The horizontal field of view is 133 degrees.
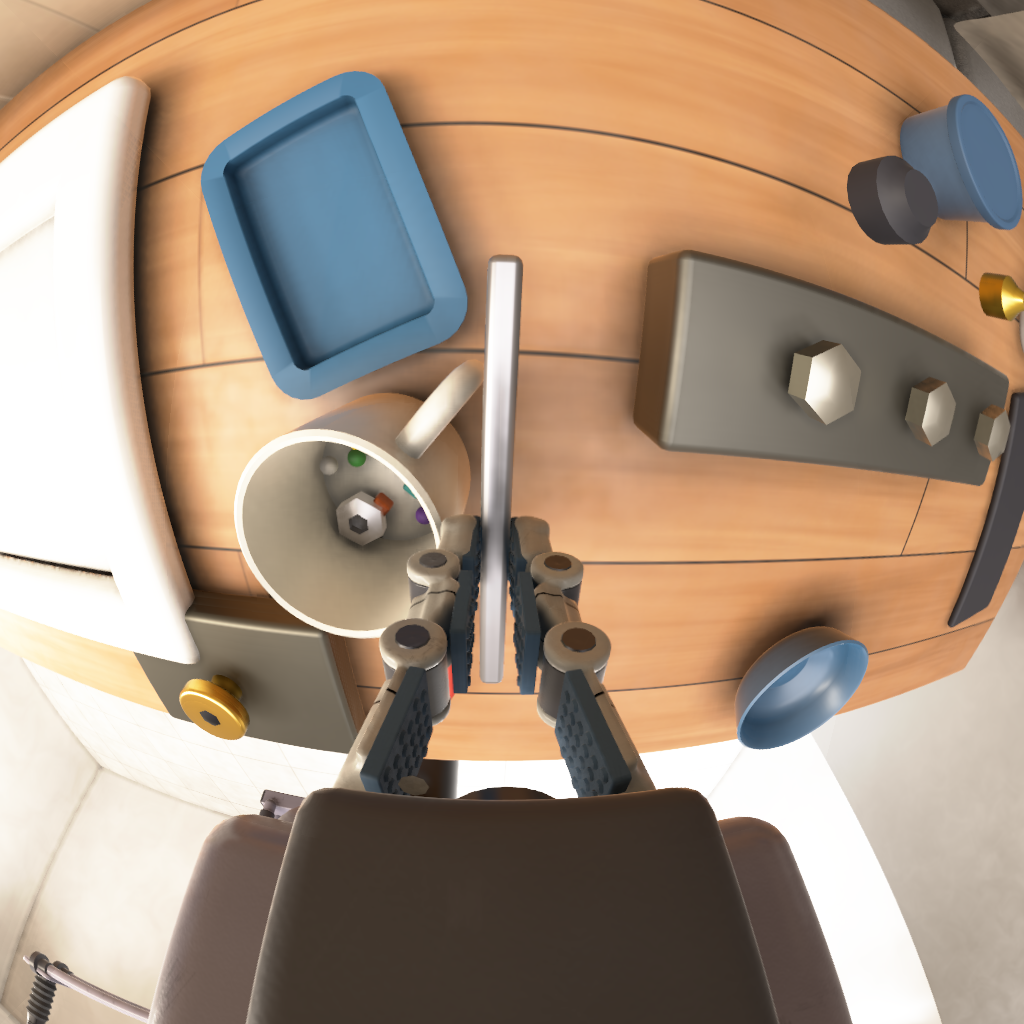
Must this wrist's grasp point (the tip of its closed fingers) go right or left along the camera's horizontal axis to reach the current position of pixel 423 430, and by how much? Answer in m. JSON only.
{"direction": "left", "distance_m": 0.024}

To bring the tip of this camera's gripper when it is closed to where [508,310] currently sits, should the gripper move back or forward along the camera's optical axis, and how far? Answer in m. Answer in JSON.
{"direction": "back", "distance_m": 0.024}

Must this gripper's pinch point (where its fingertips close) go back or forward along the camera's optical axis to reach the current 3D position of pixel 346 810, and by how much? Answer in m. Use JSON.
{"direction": "back", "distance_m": 0.114}

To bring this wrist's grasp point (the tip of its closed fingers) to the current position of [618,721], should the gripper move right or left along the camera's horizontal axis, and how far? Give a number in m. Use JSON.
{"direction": "right", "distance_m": 0.025}

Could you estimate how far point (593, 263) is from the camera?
0.189 meters

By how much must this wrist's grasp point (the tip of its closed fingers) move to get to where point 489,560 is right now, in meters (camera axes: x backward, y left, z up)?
(-0.010, 0.002, 0.002)

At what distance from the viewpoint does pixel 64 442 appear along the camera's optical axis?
0.194 metres

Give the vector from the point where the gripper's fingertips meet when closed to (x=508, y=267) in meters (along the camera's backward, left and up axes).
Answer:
(0.030, -0.005, 0.086)

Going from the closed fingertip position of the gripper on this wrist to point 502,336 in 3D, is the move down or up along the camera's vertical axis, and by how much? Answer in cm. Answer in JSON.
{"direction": "up", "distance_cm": 6.8}

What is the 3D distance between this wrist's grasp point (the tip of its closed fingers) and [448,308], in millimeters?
120

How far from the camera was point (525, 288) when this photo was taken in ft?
0.637

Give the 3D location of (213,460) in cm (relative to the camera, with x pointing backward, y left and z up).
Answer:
(-22.4, 18.1, 3.1)

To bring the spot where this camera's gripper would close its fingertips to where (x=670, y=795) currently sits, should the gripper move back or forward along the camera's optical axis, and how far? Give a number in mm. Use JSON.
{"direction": "back", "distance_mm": 112}

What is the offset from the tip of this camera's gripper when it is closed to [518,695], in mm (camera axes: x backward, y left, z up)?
(-175, -10, -120)

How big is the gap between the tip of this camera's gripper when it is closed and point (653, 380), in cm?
11.6

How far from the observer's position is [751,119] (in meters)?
0.147

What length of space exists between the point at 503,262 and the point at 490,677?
0.497 ft

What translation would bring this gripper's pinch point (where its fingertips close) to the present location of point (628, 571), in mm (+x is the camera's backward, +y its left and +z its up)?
(-128, -78, -18)
